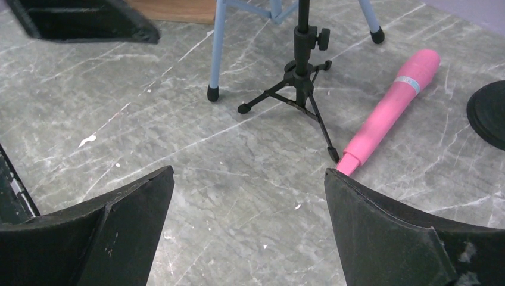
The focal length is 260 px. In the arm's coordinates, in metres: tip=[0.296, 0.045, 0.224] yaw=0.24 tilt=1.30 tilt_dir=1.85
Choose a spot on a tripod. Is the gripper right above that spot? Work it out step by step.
Tripod: pixel (299, 70)
Where the gripper would land: (275, 222)
Gap right in the image ≈ 0.042 m
Gap up in the image ≈ 0.163 m
Image right, in the arm's axes = (cos(yaw), sin(yaw)) = (cos(0.24), sin(0.24)) = (0.971, 0.238)
Image up, in the arm's axes = (-sin(yaw), cos(yaw)) = (-0.238, 0.971)
Move = gap right * image right + gap up * image up = 0.042 * (0.971, 0.238) + 0.163 * (-0.238, 0.971) = (0.002, 0.168) m
Goal = tip + move = (0.296, 0.045) + (0.002, 0.168) = (0.298, 0.213) m
Distance to move = sqrt(0.002^2 + 0.168^2) = 0.168 m
Lined up (within 0.02 m)? 0.168 >= 0.02, so no
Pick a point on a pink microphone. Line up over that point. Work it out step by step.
Pink microphone: pixel (418, 71)
Where the gripper would land: (275, 222)
Gap right in the image ≈ 0.210 m
Gap up in the image ≈ 0.194 m
Image right, in the arm's axes = (cos(yaw), sin(yaw)) = (cos(0.24), sin(0.24)) = (0.971, 0.238)
Image up, in the arm's axes = (-sin(yaw), cos(yaw)) = (-0.238, 0.971)
Move = gap right * image right + gap up * image up = 0.210 * (0.971, 0.238) + 0.194 * (-0.238, 0.971) = (0.158, 0.238) m
Goal = tip + move = (0.296, 0.045) + (0.158, 0.238) = (0.454, 0.283) m
Distance to move = sqrt(0.158^2 + 0.238^2) = 0.286 m
Lined up before the move (within 0.02 m)? 0.286 >= 0.02, so no
